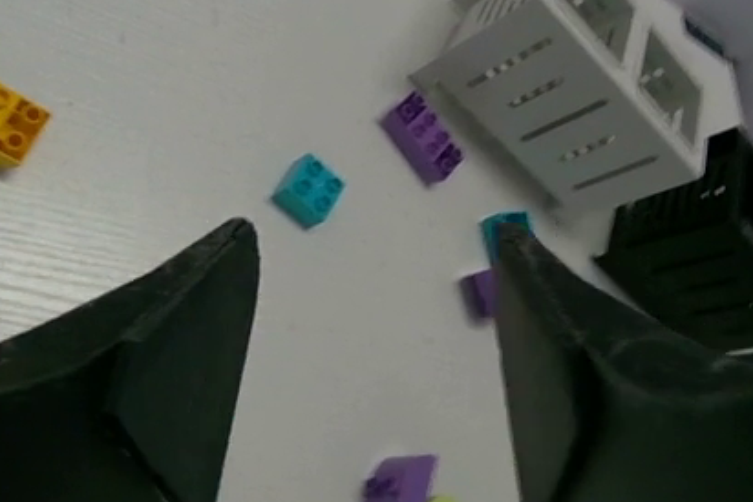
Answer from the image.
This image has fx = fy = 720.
1. hmm, the purple brick at pixel (477,285)... left of my hand or right?
right
2. What forward advance puts the fingertips level with the purple lego at pixel (413,123)?
10.2in
3. gripper to the purple lego at pixel (413,123): go left or go right?
right
